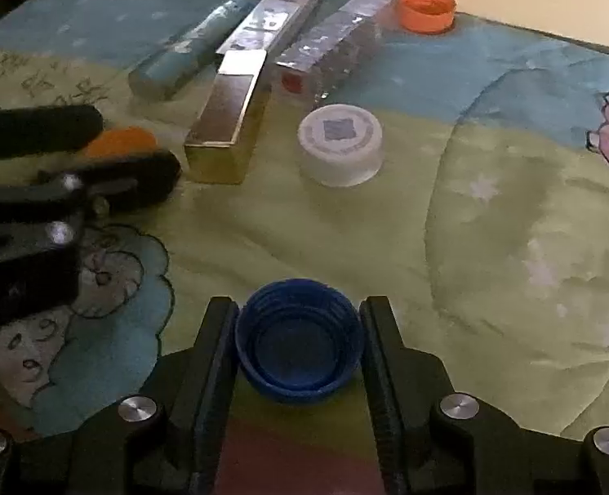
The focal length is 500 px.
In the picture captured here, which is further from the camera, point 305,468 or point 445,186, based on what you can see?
point 445,186

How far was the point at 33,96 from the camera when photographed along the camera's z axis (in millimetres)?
217

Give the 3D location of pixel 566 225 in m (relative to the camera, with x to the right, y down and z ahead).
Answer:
(0.087, -0.005, 0.151)

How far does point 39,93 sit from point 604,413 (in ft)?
0.871

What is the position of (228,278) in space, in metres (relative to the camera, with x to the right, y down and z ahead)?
(-0.023, 0.009, 0.151)

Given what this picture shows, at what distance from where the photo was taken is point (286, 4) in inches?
9.20

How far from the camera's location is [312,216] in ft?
0.533

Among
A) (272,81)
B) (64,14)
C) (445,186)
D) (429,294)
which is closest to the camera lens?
(429,294)

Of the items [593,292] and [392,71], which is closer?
[593,292]

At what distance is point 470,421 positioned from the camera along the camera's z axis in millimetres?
77

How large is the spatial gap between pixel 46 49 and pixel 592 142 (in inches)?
11.07

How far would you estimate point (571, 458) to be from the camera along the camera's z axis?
72 millimetres

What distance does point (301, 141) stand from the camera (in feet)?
0.546

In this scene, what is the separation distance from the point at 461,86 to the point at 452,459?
16.5 centimetres

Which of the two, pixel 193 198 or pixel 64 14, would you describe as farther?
pixel 64 14

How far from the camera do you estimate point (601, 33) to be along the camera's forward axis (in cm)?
20.5

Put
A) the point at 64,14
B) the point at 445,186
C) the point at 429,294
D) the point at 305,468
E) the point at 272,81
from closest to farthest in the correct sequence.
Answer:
the point at 305,468 < the point at 429,294 < the point at 445,186 < the point at 272,81 < the point at 64,14

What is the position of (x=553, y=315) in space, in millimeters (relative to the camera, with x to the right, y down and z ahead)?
(72, 22, 133)

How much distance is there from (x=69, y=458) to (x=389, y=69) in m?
0.192

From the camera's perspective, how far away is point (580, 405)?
0.117 m

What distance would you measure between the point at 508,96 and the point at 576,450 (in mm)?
159

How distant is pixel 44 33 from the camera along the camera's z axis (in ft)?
0.845

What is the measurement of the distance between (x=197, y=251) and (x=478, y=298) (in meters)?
0.087
